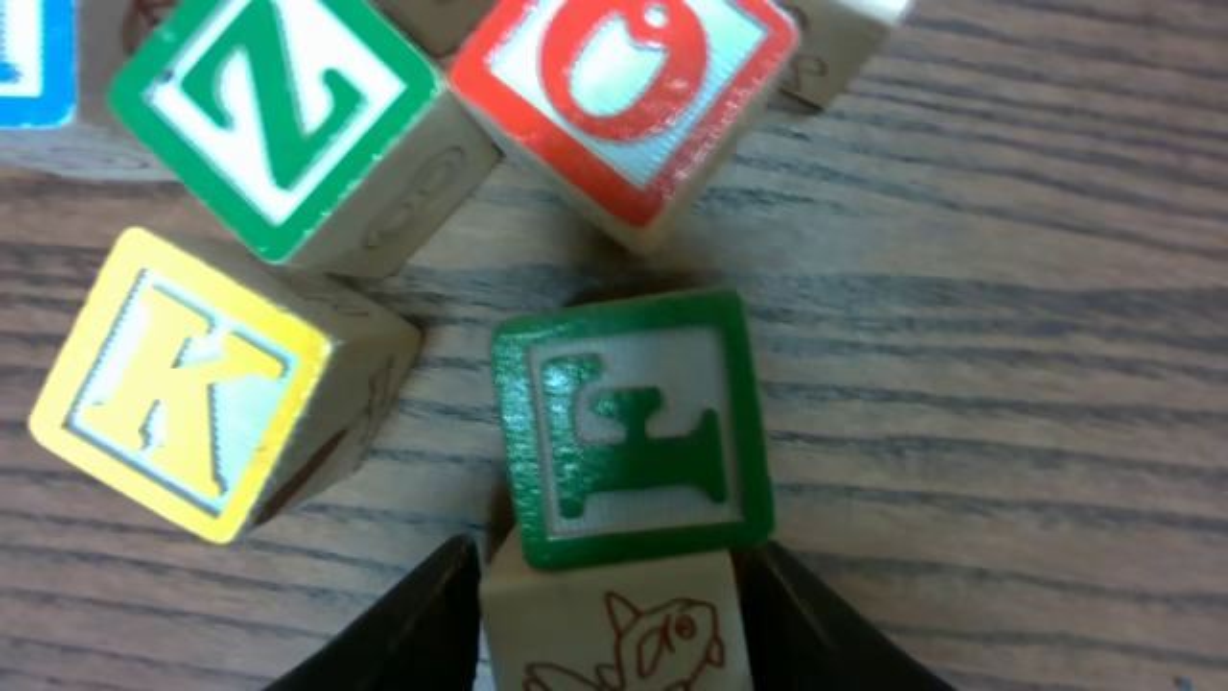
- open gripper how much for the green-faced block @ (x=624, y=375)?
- around 1.1 inches
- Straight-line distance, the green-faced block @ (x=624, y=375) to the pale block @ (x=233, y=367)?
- around 1.8 inches
